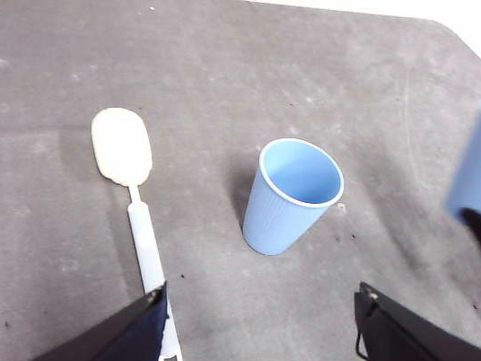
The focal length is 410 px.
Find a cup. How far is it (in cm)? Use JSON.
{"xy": [298, 181], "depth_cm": 44.1}
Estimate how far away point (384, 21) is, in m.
0.948
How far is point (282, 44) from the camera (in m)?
0.737
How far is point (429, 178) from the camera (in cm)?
62.9
